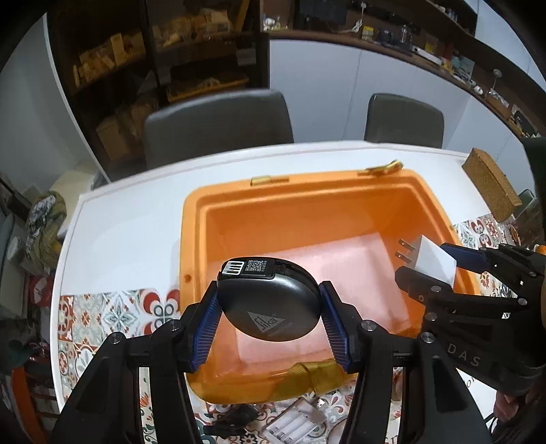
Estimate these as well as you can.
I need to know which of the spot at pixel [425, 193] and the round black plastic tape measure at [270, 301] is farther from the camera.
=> the spot at pixel [425, 193]
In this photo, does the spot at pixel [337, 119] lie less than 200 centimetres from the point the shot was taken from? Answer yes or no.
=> yes
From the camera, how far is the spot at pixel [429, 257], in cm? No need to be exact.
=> 13 centimetres
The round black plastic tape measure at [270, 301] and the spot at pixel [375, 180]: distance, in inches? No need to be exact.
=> 8 inches
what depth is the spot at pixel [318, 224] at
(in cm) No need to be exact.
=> 27 centimetres
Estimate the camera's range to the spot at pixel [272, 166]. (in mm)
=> 436 millimetres
